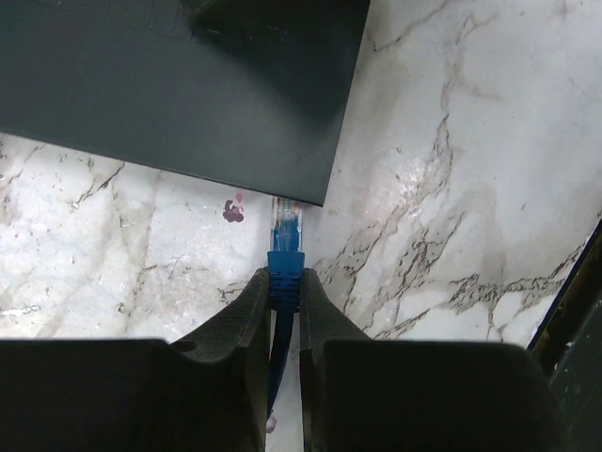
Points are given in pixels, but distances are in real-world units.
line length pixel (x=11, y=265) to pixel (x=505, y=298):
8.2 inches
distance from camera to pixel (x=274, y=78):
4.9 inches
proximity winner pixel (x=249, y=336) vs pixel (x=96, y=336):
pixel (x=249, y=336)
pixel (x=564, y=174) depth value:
6.2 inches
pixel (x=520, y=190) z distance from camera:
6.2 inches
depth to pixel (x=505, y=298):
6.2 inches
